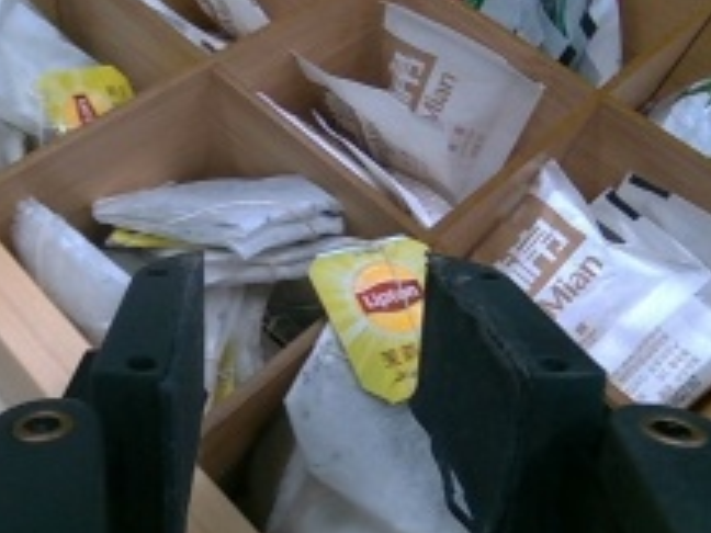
depth gap the spot at (172, 83) vs the yellow Lipton tag at (373, 314) = 29 millimetres
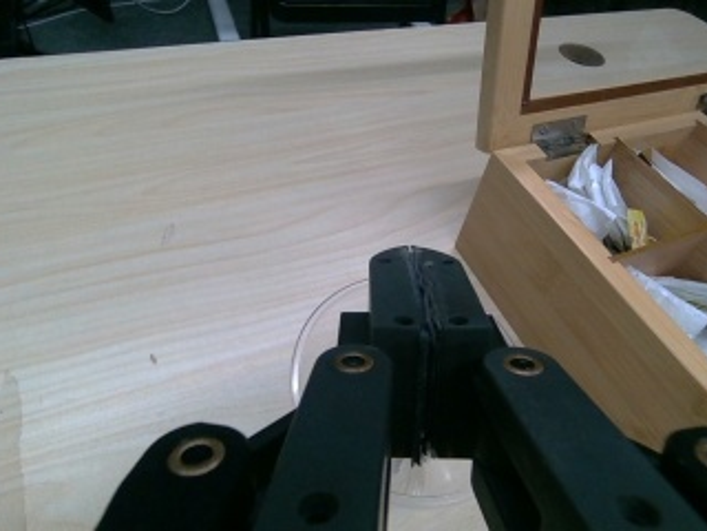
depth gap the table at (180, 200) vs the tea box at (610, 310) = 109 millimetres
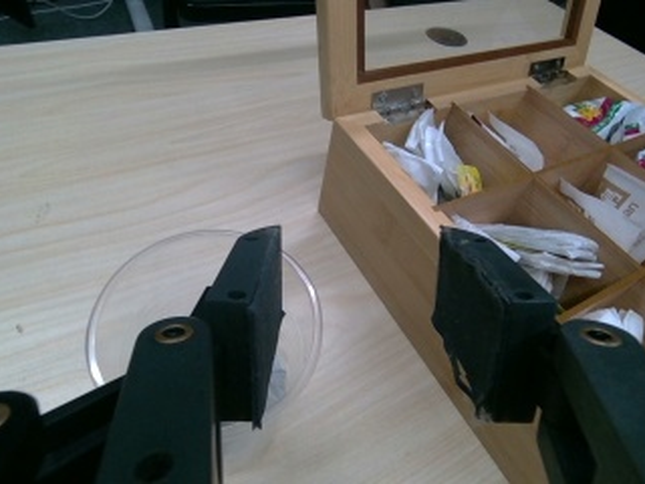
depth gap the spot at (109, 144) vs the spot at (87, 263) = 69 millimetres
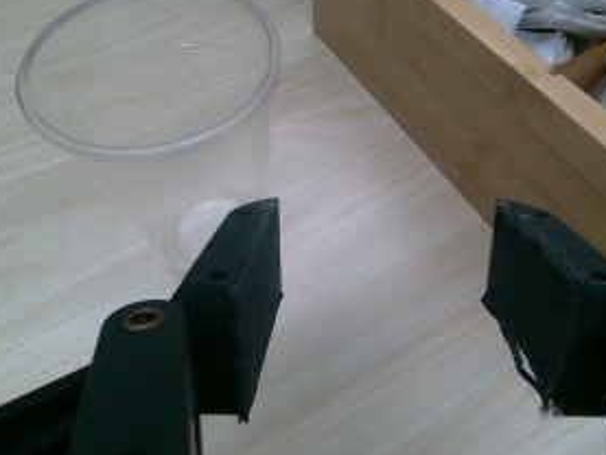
depth gap the spot at (276, 337) vs the spot at (604, 226) = 39 millimetres
